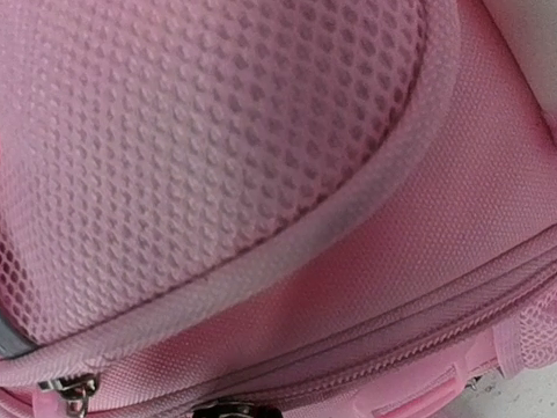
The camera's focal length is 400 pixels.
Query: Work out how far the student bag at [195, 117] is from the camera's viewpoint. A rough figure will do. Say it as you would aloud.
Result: Six centimetres
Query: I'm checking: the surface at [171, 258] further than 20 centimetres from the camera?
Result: No
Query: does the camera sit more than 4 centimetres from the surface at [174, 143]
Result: Yes
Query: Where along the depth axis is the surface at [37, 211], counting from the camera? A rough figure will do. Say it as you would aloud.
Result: Seven centimetres
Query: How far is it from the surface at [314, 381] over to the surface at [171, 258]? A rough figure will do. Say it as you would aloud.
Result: Five centimetres
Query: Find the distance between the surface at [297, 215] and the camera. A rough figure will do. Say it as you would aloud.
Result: Seven centimetres
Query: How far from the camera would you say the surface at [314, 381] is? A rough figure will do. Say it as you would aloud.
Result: Nine centimetres
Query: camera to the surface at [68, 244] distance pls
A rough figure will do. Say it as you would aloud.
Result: Seven centimetres
